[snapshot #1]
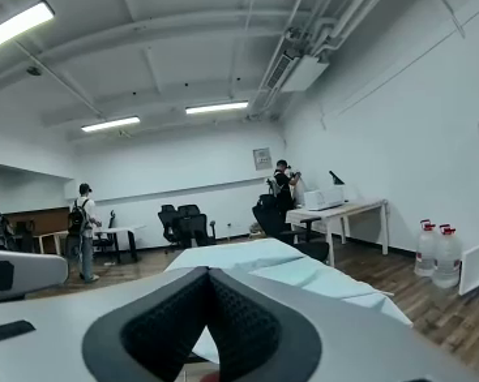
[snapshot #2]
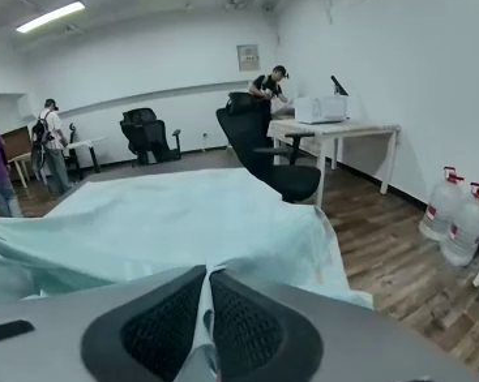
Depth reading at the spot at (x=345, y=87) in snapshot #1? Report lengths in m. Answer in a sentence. The spot at (x=345, y=87) in snapshot #1 appears at a camera distance of 2.66 meters.
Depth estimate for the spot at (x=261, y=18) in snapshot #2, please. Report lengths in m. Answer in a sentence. The spot at (x=261, y=18) in snapshot #2 appears at a camera distance of 3.23 meters.
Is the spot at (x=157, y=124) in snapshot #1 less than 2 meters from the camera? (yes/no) No
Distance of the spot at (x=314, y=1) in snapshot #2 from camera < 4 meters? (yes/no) Yes
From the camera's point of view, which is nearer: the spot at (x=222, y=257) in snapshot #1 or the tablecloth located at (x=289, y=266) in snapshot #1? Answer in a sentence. In the depth comparison of the spot at (x=222, y=257) in snapshot #1 and the tablecloth located at (x=289, y=266) in snapshot #1, the closer one is the tablecloth located at (x=289, y=266) in snapshot #1.
